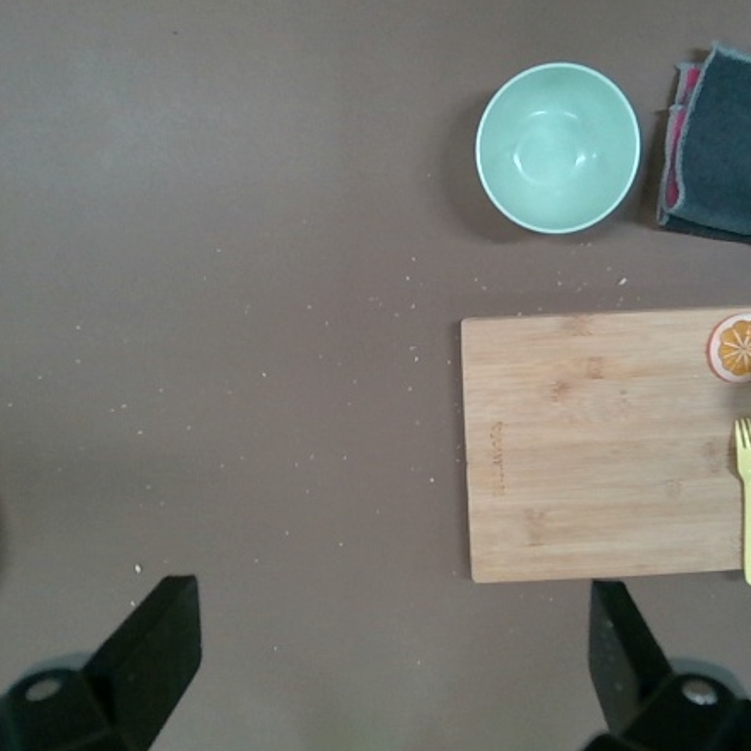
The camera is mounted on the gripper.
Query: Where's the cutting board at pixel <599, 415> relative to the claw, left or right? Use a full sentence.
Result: To center on the cutting board at pixel <599, 415>, the arm must translate right.
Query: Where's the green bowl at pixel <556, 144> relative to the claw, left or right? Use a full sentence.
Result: To center on the green bowl at pixel <556, 144>, the arm must translate right.
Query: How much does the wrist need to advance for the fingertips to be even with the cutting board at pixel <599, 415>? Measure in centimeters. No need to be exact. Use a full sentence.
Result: In the pointing direction, the distance still to close between the jaws and the cutting board at pixel <599, 415> is 40 cm.
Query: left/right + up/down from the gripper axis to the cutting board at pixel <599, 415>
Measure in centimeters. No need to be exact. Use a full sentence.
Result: The alignment correction needed for the cutting board at pixel <599, 415> in gripper coordinates is 15 cm right and 4 cm down.
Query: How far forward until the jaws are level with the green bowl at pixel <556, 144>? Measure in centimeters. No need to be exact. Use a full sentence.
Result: Ignoring sideways offset, the green bowl at pixel <556, 144> is ahead of the fingertips along the approach axis by 37 cm.
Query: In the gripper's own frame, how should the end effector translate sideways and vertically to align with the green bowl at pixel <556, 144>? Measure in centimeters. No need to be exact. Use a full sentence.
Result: In the tool frame, pointing the fingers straight at the green bowl at pixel <556, 144> calls for a shift of 10 cm right and 18 cm up.
